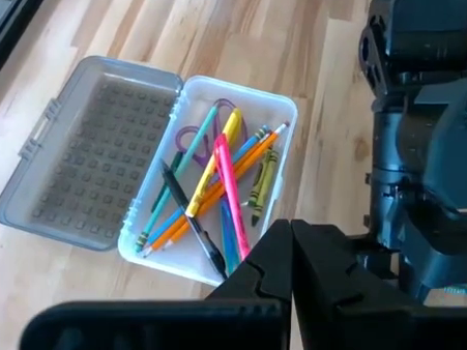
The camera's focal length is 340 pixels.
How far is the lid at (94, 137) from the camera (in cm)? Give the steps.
Real size: about 23.3 cm
Opposite edges: (49, 237), (129, 63)
Size in pixels = sqrt((129 - 49)^2 + (237 - 63)^2) = 192 px
Distance from the camera = focal length * real size / size in pixels = 340 * 23.3 / 192 = 41.3 cm
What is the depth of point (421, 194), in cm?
24.0
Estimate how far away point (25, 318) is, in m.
0.325
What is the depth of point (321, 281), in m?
0.069
